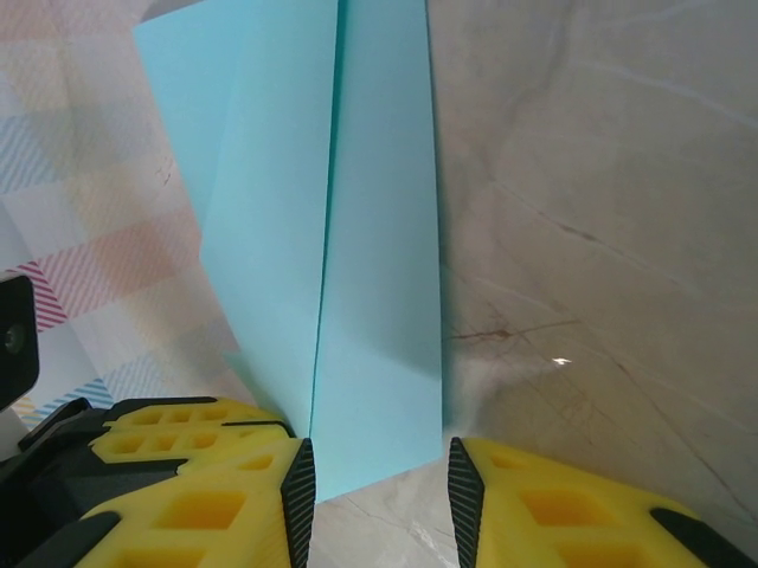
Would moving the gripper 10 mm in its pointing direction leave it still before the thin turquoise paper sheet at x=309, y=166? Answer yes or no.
Yes.

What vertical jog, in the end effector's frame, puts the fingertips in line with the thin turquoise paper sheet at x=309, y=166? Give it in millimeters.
Up 52 mm.

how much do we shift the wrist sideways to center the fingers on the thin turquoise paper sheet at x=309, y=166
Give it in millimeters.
Left 15 mm.

